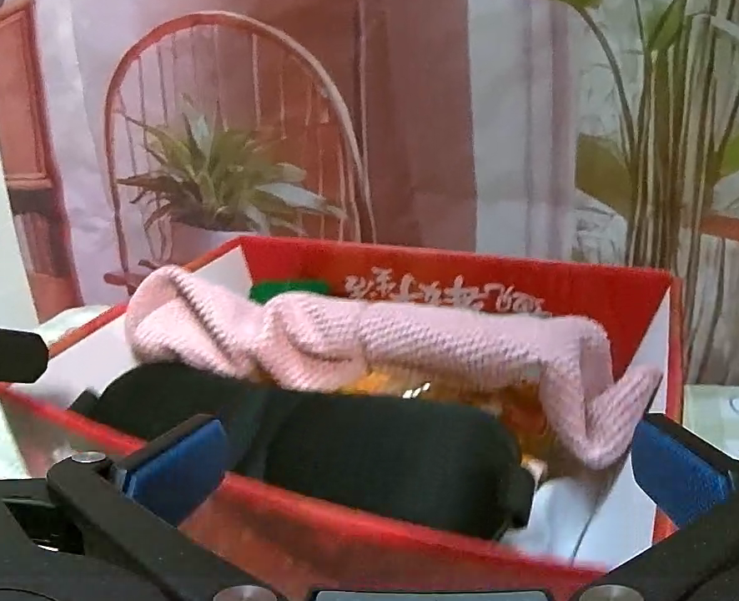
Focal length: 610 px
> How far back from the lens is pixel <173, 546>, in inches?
approx. 2.7in
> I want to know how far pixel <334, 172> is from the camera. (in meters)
approx. 0.636m
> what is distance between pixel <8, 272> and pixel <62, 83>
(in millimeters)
approx. 494mm
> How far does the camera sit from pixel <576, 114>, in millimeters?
approx. 492mm
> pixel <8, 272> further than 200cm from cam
no
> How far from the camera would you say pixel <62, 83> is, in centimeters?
approx. 80.5cm
